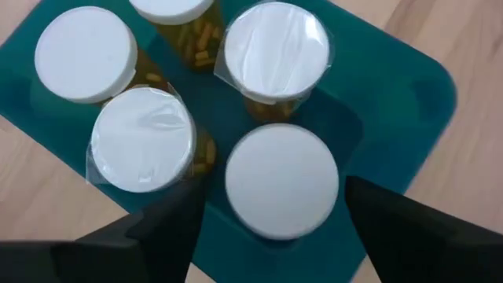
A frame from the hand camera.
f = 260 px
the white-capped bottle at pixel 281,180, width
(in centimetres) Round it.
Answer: 4 centimetres
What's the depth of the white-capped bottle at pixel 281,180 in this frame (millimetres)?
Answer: 98 millimetres
